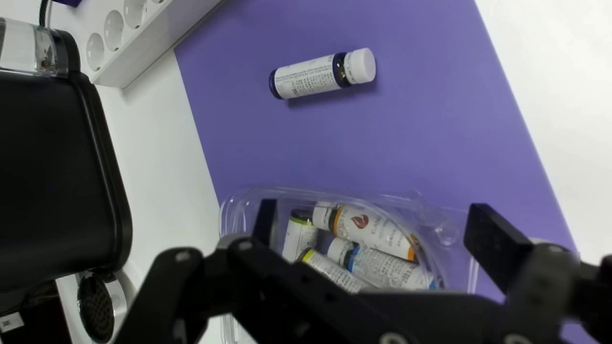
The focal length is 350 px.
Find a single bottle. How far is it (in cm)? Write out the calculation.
Pixel: (323, 73)
Edges: (270, 86), (376, 62)
Span in pixels = sqrt((376 - 270)^2 + (86 - 62)^2) = 109 px
Actual span ≈ 8.1 cm
Distance = focal length * actual span / span in pixels = 350 * 8.1 / 109 = 26.0 cm
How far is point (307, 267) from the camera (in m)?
0.097
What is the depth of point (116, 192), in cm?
43.2
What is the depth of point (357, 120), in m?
0.256
